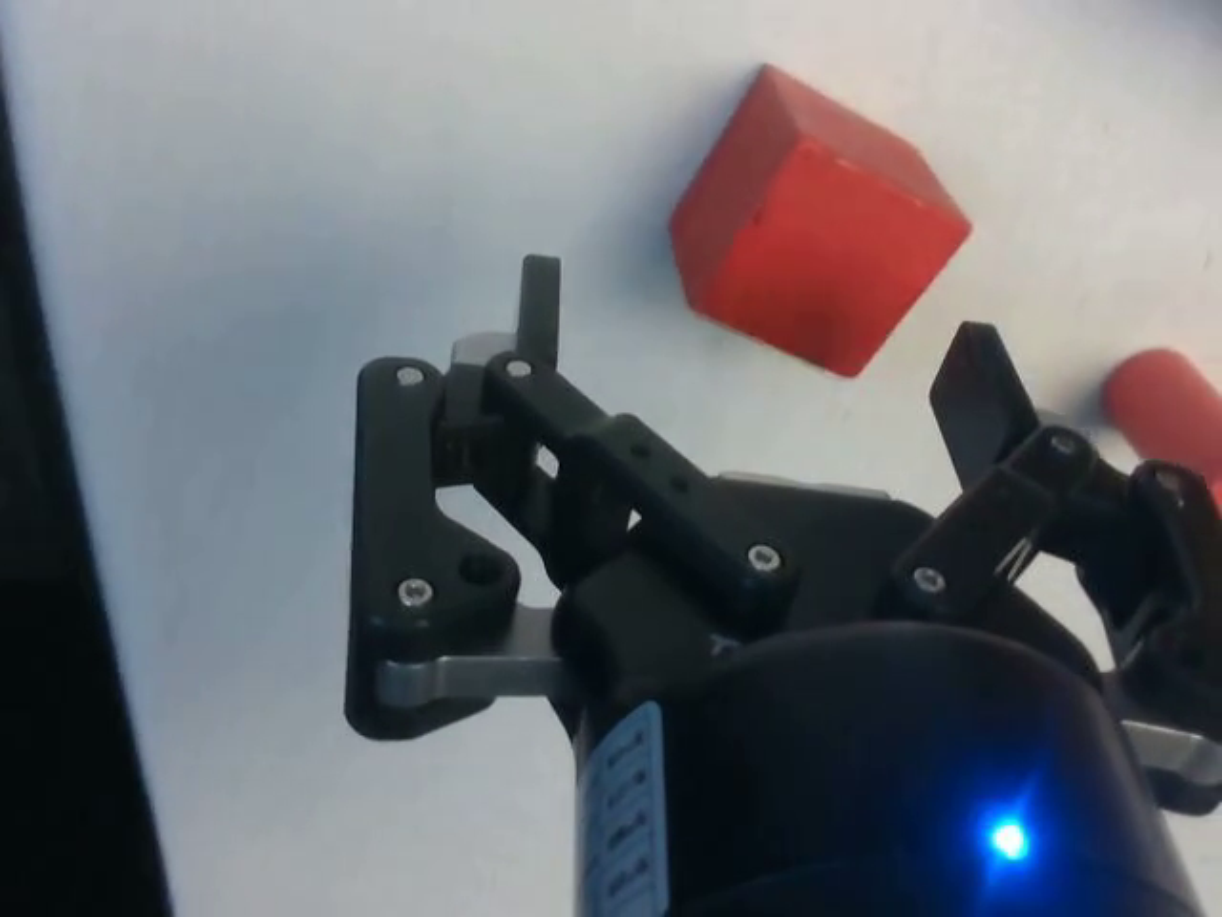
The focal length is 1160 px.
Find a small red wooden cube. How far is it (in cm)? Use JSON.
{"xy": [818, 216], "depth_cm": 26.5}
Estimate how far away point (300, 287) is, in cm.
32.3
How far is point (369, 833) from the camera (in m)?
0.474
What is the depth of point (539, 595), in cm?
41.5
